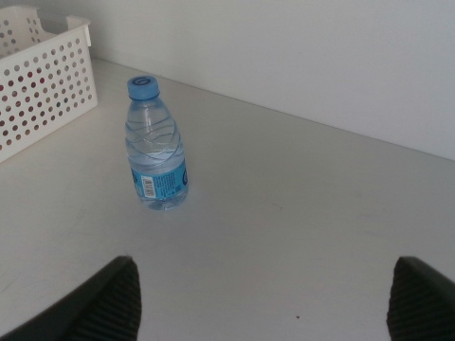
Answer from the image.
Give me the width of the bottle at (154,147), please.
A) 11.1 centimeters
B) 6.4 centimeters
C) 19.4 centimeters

B

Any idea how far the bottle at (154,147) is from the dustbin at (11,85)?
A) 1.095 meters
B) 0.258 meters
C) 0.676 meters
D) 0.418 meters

B

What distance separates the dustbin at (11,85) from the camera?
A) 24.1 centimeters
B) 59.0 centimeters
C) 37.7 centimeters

B

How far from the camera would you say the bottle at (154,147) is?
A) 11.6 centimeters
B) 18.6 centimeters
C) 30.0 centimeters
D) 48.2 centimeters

D

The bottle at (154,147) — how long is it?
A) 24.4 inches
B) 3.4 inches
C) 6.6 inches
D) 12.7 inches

C

